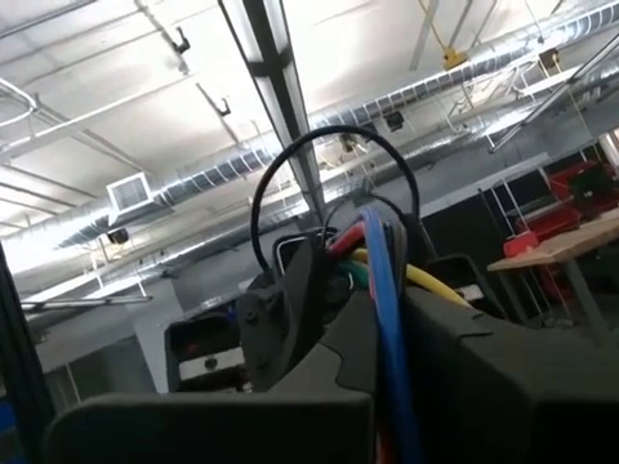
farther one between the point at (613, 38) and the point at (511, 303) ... point at (613, 38)
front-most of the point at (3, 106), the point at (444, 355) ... point at (444, 355)
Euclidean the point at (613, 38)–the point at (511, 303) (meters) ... 3.3
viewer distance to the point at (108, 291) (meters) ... 5.1
